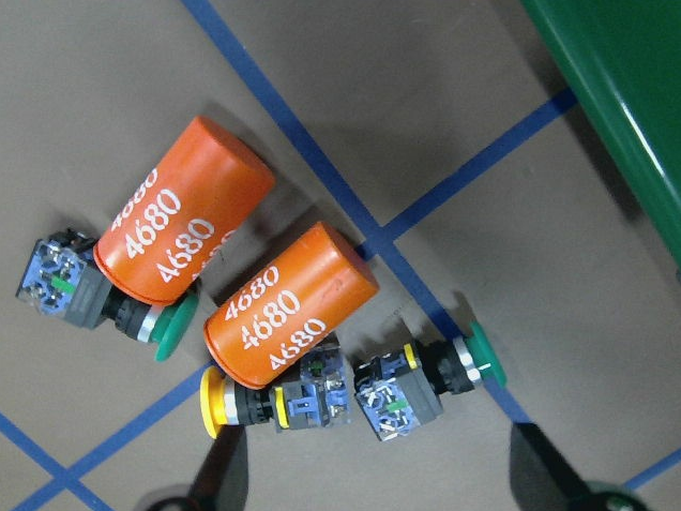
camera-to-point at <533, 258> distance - 27.4 cm
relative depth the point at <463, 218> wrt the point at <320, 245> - 3.8 cm
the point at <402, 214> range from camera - 26.5 cm
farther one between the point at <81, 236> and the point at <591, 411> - The point at <591, 411>
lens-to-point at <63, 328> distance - 27.6 cm
